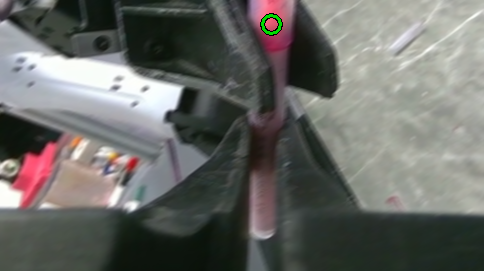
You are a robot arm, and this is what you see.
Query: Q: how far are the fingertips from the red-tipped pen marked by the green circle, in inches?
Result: 1.8 inches
